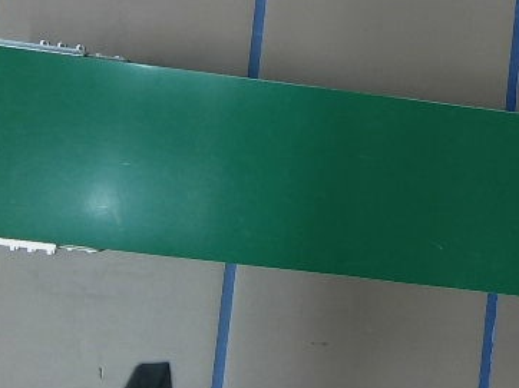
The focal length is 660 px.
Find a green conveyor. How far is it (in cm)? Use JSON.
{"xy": [99, 152], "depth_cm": 52.6}
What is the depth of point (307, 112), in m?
0.537
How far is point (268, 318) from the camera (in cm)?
59.7
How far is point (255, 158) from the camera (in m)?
0.532
